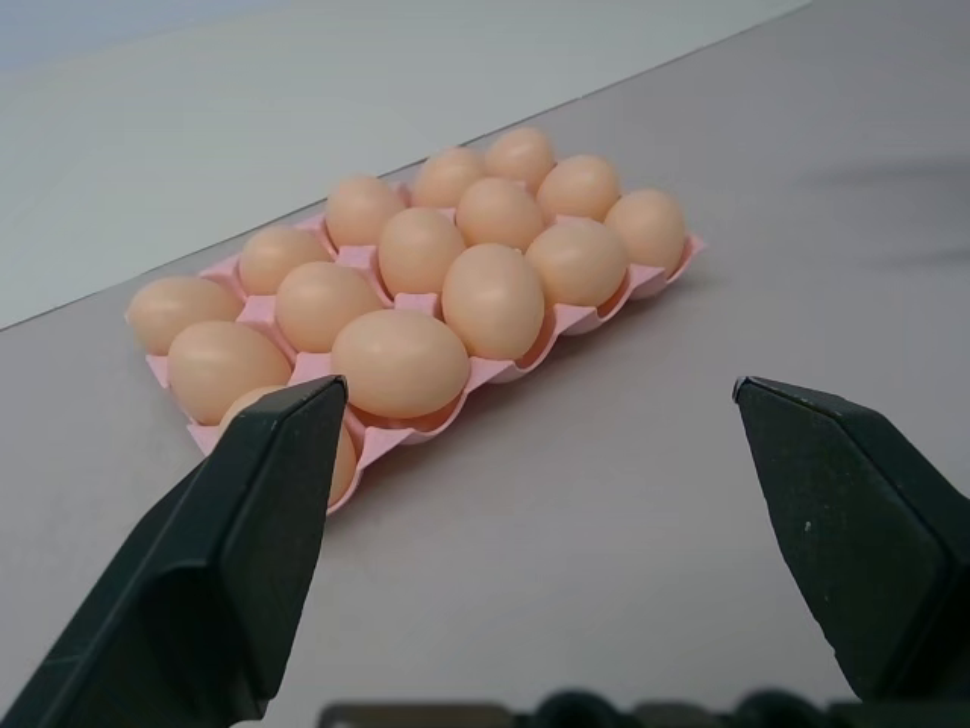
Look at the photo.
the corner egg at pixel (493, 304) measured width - 3.8 cm
